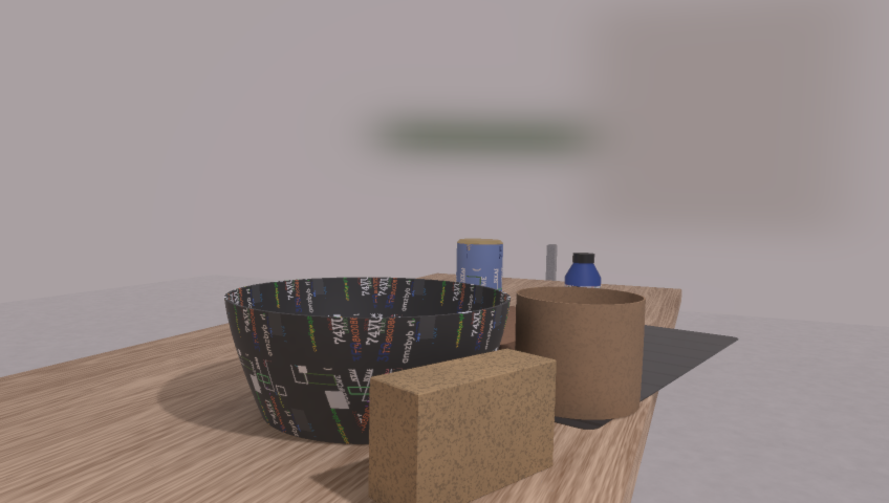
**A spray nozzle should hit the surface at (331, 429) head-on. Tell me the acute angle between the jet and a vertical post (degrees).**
69

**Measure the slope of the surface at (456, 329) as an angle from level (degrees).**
82

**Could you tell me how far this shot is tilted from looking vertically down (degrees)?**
86

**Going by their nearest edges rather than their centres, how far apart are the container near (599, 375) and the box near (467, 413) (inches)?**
3.3

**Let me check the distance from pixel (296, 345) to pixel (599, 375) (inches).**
9.5

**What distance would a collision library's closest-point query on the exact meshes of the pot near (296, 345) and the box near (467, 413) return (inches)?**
0.9

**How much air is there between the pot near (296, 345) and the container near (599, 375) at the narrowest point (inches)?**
0.4

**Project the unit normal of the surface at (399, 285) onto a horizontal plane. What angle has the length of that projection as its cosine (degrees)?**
8

